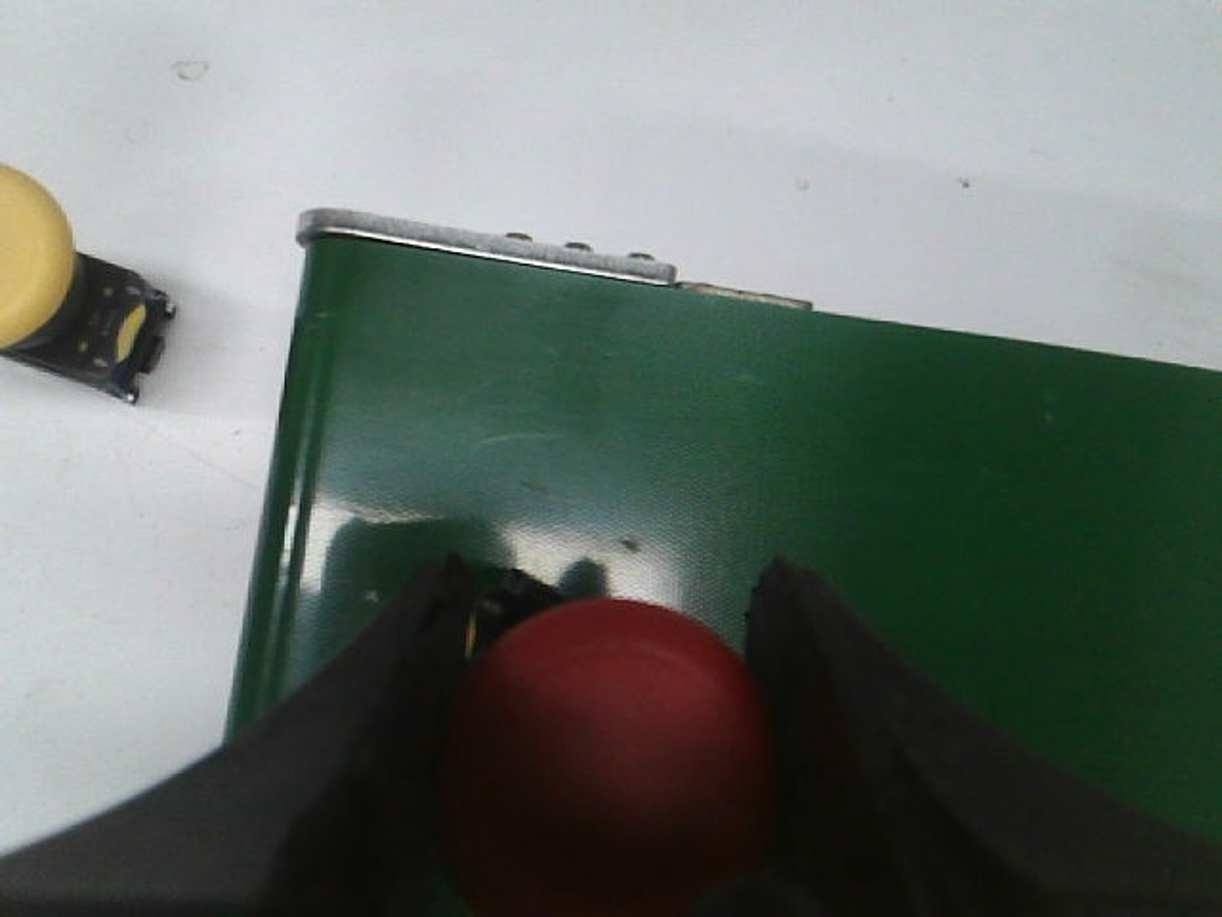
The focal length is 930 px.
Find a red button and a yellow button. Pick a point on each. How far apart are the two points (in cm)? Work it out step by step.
Red button: at (608, 755), depth: about 10.4 cm
Yellow button: at (58, 277), depth: about 18.0 cm
Difference in the image plane: about 12.3 cm
Depth difference = 18.0 - 10.4 = 7.6 cm
Distance = sqrt(difference in the image plane^2 + depth difference^2) = sqrt(12.3^2 + 7.6^2) = 14.5 cm
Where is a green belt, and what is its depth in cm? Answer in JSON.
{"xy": [917, 480], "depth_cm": 20.9}
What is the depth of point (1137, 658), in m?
0.212
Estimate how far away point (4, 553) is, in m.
0.238
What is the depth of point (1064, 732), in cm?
20.7
